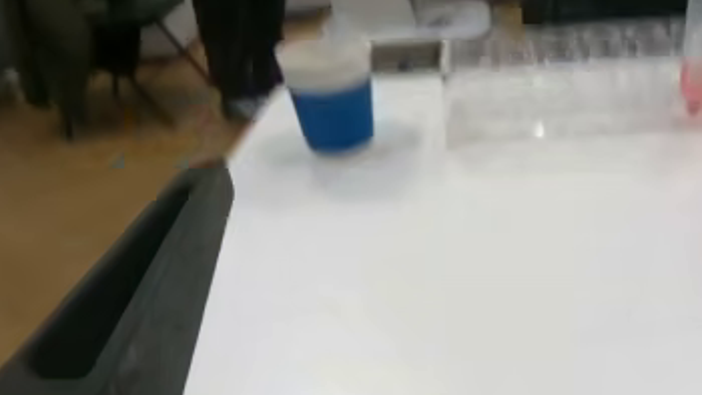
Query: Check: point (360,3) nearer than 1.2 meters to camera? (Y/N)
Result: N.
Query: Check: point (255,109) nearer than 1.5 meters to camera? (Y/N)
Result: N.
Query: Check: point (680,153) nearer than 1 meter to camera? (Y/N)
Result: Y.
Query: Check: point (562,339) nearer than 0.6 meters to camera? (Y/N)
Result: Y.
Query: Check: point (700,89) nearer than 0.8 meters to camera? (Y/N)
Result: Y.
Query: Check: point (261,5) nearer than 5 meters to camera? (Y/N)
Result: Y.
